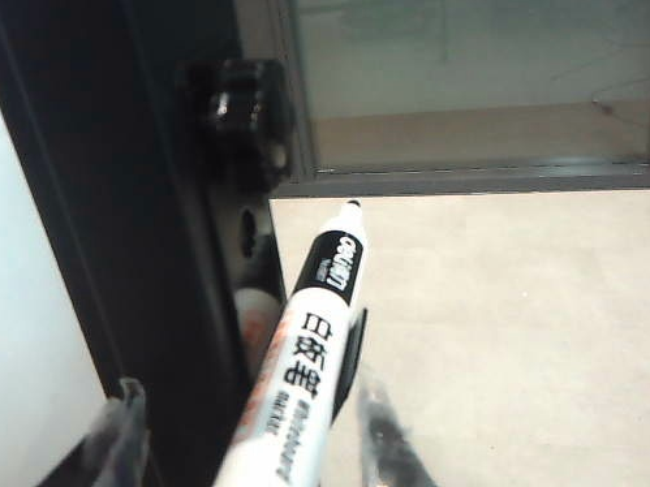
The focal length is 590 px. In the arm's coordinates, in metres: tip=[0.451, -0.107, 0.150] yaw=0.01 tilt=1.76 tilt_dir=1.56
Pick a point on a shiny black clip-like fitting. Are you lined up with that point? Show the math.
Shiny black clip-like fitting: pixel (239, 112)
Where the gripper would land, going straight down: (253, 414)
Error right in the picture ≈ 0.003 m
Error up in the picture ≈ 0.011 m
Picture right, in the arm's axes = (cos(yaw), sin(yaw)) = (cos(0.01), sin(0.01)) = (1.000, 0.010)
Picture up, in the arm's axes = (-sin(yaw), cos(yaw)) = (-0.010, 1.000)
Move = error right × picture right + error up × picture up = 0.003 × (1.000, 0.010) + 0.011 × (-0.010, 1.000) = (0.003, 0.011) m
New position = tip + move = (0.451, -0.107) + (0.003, 0.011) = (0.454, -0.096) m
Length of the move = √(0.003² + 0.011²) = 0.011 m
Lined up (within 0.02 m)? 0.011 < 0.02, so yes
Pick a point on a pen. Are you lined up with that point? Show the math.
Pen: pixel (308, 349)
Where the gripper would land, going straight down: (253, 414)
Error right in the picture ≈ 0.008 m
Error up in the picture ≈ 0.015 m
Picture right, in the arm's axes = (cos(yaw), sin(yaw)) = (cos(0.01), sin(0.01)) = (1.000, 0.010)
Picture up, in the arm's axes = (-sin(yaw), cos(yaw)) = (-0.010, 1.000)
Move = error right × picture right + error up × picture up = 0.008 × (1.000, 0.010) + 0.015 × (-0.010, 1.000) = (0.008, 0.015) m
New position = tip + move = (0.451, -0.107) + (0.008, 0.015) = (0.459, -0.092) m
Length of the move = √(0.008² + 0.015²) = 0.017 m
Lined up (within 0.02 m)? 0.017 < 0.02, so yes
